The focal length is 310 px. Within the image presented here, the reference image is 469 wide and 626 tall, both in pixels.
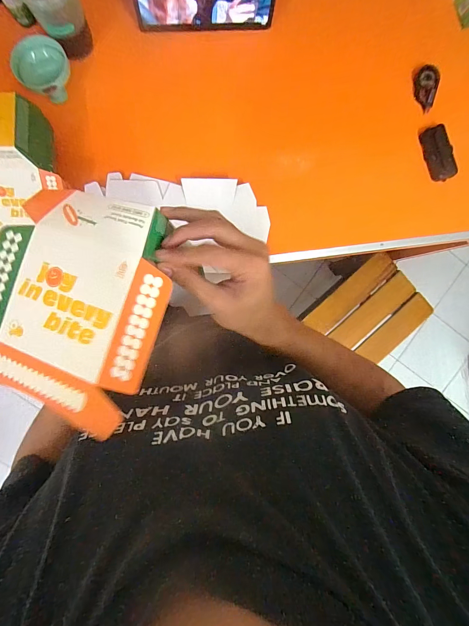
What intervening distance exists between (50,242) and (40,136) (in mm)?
389

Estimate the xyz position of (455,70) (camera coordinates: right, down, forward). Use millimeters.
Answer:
(503, -551, 705)

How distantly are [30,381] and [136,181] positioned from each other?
0.465 metres

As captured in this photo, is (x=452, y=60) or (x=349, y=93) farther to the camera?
(x=349, y=93)

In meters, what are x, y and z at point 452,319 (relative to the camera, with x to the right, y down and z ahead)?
(1.149, 0.036, 1.636)

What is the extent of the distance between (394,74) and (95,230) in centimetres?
88.0

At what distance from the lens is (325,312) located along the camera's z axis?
1.066 m

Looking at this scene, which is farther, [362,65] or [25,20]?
[362,65]

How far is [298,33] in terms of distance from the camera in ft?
2.542

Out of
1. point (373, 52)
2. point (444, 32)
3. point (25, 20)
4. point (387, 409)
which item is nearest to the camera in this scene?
point (387, 409)

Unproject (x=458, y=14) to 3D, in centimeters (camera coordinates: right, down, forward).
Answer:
(46.3, -61.4, 63.9)

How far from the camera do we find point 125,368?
239 millimetres

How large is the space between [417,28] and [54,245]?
35.97 inches

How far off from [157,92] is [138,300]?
26.44 inches

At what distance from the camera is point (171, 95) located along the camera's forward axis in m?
0.718

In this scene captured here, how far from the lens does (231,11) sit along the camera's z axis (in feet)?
1.868

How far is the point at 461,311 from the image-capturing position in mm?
1629

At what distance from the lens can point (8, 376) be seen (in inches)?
10.42

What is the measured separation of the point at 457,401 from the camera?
160.9cm

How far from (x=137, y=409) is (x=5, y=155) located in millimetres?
488

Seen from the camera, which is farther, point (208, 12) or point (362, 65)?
point (362, 65)

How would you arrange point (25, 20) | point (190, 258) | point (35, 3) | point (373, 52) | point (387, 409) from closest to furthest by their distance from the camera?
point (190, 258), point (387, 409), point (35, 3), point (25, 20), point (373, 52)

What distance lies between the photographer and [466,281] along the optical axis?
159.8 cm
